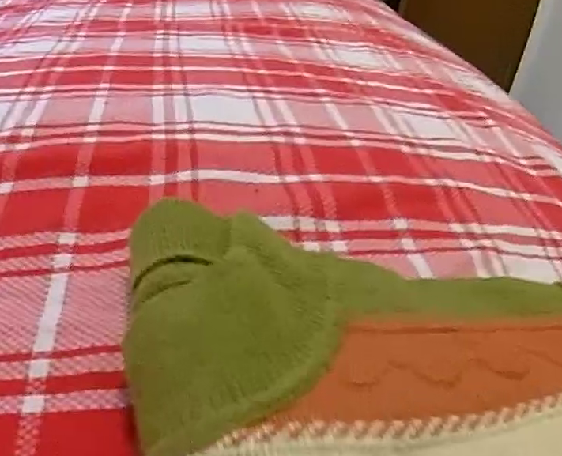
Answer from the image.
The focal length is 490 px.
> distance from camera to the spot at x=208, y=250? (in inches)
Estimated at 6.2 in.
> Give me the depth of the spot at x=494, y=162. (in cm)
I'd estimate 35.4 cm.
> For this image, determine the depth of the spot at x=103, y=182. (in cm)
It's about 23.7 cm away.
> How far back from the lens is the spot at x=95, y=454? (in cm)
Approximately 12.7 cm.
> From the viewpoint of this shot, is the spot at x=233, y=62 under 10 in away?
No.
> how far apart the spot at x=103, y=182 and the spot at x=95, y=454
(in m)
roughly 0.148 m
